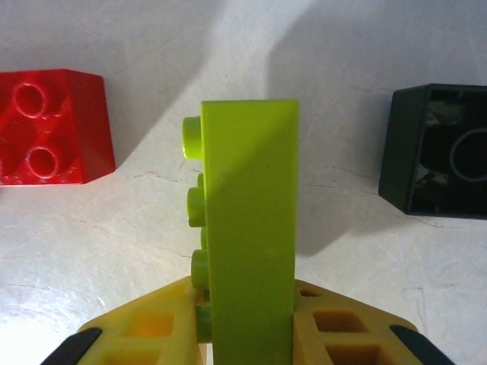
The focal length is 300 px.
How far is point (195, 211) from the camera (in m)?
0.067
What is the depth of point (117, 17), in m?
0.091
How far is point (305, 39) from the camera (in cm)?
8.8
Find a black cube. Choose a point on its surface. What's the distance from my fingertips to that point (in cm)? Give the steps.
Where the fingertips would meet: at (244, 296), depth ≈ 9.3 cm
Black cube: at (434, 172), depth ≈ 7.3 cm
Ahead = object depth - fingertip depth = 7.3 - 9.3 = -2.0 cm
Right of the fingertips ≈ 4.6 cm
Down from the fingertips ≈ -3.8 cm
Total distance = √(ahead² + right² + down²) = √((-2.0)² + 4.6² + (-3.8)²) = 6.3 cm
